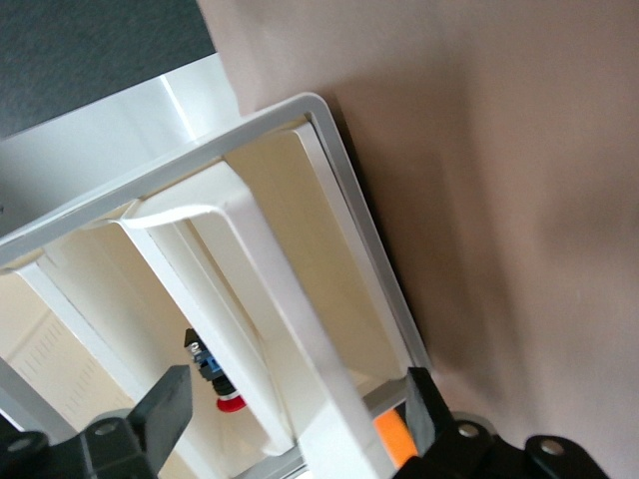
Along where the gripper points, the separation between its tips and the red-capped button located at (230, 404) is 0.17 m.
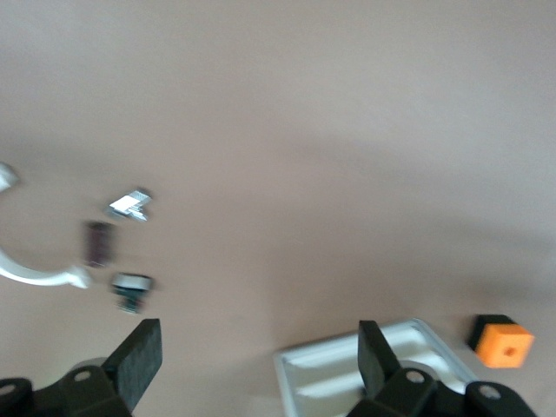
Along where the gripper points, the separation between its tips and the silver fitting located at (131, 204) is 0.31 m.
